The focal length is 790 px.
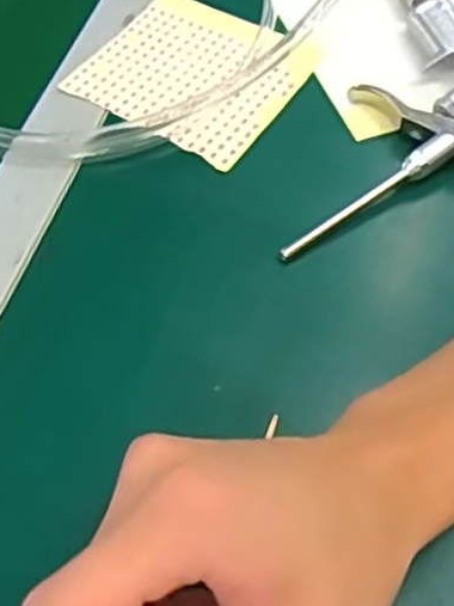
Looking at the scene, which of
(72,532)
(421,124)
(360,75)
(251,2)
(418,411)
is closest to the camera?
(418,411)

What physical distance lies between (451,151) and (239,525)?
9.01 inches

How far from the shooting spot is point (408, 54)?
0.425 metres

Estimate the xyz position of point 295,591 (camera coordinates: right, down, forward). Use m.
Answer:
(0.018, 0.075, 0.214)

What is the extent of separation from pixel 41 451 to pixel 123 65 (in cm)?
22.1

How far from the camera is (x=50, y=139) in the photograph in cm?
39.9

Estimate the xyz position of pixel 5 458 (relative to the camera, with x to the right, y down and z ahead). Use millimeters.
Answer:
(-91, 63, 325)

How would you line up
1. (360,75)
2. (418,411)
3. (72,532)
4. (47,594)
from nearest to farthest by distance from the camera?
(47,594), (418,411), (72,532), (360,75)

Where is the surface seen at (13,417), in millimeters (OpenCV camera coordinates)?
(-90, 48, 335)

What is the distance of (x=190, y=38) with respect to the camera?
44.2 centimetres

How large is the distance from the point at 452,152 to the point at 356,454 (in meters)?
0.180

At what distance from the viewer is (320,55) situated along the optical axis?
1.411ft

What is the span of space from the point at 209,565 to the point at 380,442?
7.6cm

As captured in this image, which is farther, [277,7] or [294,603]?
[277,7]

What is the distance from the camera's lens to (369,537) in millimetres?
236

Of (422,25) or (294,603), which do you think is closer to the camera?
(294,603)

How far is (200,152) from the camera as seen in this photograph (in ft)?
1.298

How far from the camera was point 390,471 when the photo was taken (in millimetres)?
251

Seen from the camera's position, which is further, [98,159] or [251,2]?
[251,2]

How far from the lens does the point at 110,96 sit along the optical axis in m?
0.420

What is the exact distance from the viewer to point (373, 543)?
237 mm

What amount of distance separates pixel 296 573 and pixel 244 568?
0.016 meters

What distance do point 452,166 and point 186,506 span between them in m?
0.240
